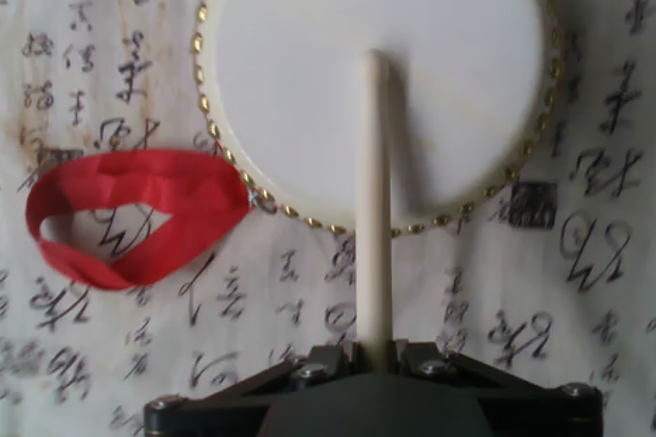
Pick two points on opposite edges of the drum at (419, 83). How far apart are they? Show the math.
Actual size ≈ 16.1 cm
Edge pixels: (195, 83), (558, 83)
Apparent size = 558 - 195 = 363 px
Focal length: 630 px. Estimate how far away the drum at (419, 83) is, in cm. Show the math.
Distance from the camera = focal length × actual size / apparent size = 630 × 16.1 / 363 = 27.9 cm
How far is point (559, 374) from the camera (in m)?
0.415
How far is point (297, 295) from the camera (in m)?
0.414
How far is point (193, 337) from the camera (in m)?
0.422
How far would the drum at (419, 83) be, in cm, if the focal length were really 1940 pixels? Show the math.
Distance from the camera = focal length × actual size / apparent size = 1940 × 16.1 / 363 = 86.0 cm
